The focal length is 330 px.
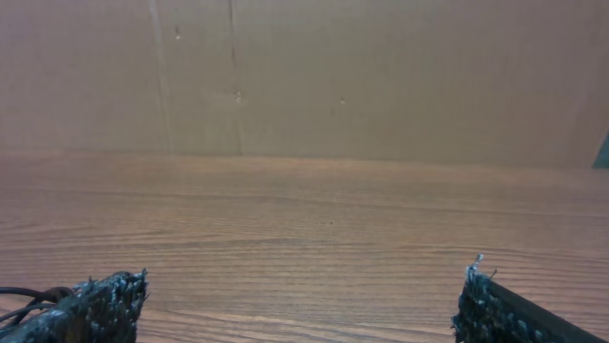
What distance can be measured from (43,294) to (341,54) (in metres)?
0.505

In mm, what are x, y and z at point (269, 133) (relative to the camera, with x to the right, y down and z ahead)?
(-66, -71, 616)

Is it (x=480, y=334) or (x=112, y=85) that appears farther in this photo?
(x=112, y=85)

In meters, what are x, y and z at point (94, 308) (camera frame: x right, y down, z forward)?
(-0.048, 0.031, 0.074)

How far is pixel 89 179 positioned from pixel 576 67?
2.770ft

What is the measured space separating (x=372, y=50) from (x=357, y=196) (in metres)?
0.243

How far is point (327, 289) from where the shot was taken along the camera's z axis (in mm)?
335

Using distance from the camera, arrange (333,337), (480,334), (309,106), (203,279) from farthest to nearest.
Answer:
(309,106)
(203,279)
(333,337)
(480,334)

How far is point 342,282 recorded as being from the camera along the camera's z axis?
1.125 feet

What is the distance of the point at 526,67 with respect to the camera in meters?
0.524

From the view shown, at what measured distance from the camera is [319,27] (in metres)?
0.531

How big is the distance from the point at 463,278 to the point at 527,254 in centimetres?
9.7

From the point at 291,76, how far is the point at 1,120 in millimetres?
608

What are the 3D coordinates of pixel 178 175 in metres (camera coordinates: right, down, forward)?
(-0.227, 0.006, 0.583)

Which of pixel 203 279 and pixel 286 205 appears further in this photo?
pixel 286 205

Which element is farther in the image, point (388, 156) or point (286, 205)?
point (388, 156)

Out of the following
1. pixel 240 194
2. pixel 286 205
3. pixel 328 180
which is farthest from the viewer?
pixel 328 180

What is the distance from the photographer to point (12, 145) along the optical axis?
2.241 ft

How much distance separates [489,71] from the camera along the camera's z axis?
53.2 centimetres

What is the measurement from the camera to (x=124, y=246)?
0.406 meters

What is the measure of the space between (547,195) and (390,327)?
36.7cm

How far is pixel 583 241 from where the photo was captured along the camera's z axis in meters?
0.392

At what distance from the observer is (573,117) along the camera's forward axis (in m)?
0.549
